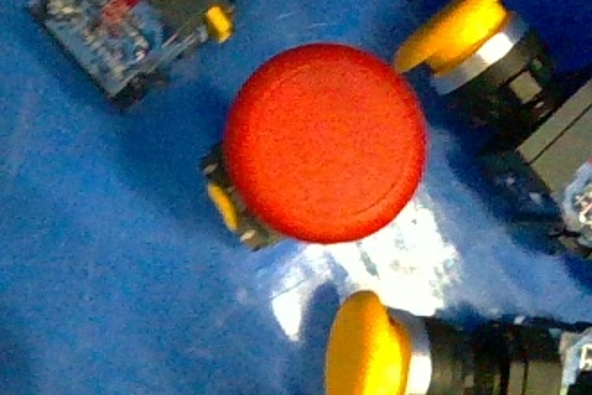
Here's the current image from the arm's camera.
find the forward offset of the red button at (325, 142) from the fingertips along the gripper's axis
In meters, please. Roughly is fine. 0.04 meters.
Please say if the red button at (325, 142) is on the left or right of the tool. Right.
